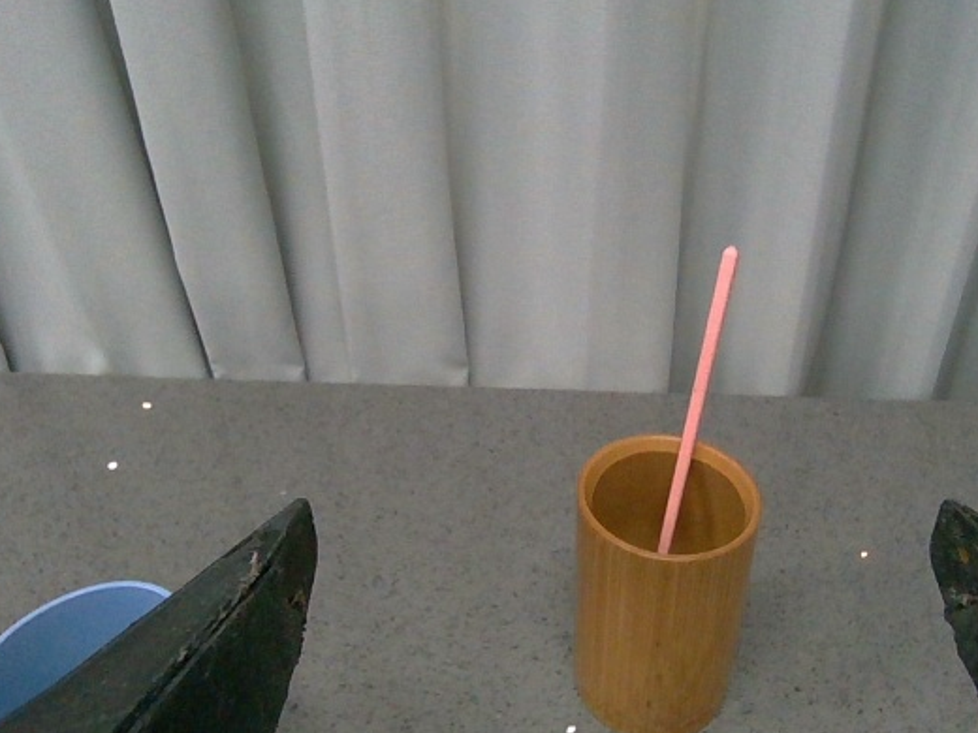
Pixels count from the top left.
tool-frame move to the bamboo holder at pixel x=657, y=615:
1.5 inches right, 7.4 inches down, 5.6 inches forward
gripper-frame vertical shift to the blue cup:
7.5 inches down
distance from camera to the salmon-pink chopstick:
13.8 inches
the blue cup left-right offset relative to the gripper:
8.5 inches left
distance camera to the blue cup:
12.2 inches
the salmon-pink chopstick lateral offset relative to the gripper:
3.0 inches right
